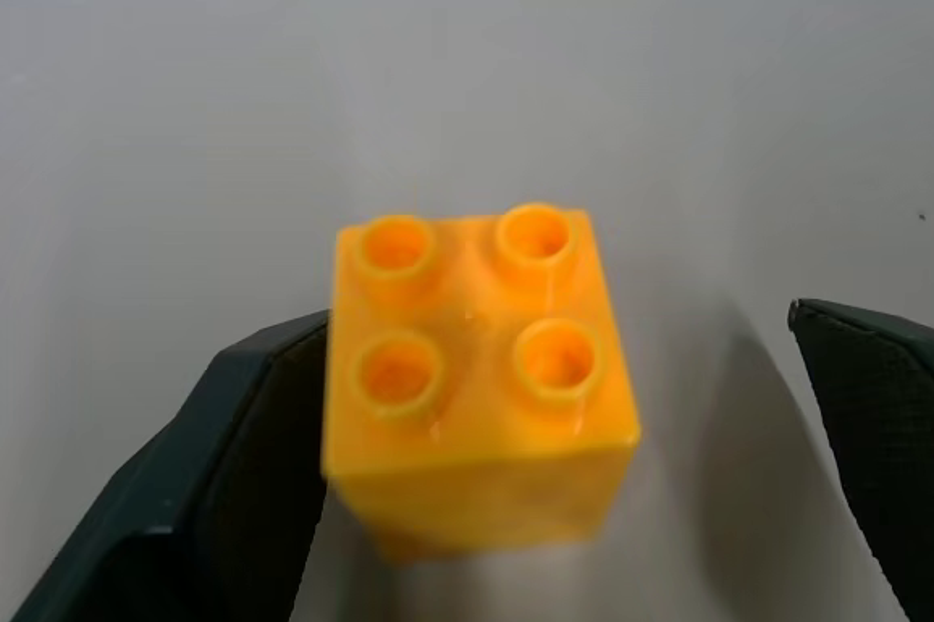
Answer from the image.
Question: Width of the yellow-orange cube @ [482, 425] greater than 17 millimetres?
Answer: Yep

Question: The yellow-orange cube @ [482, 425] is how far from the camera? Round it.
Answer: 7 centimetres

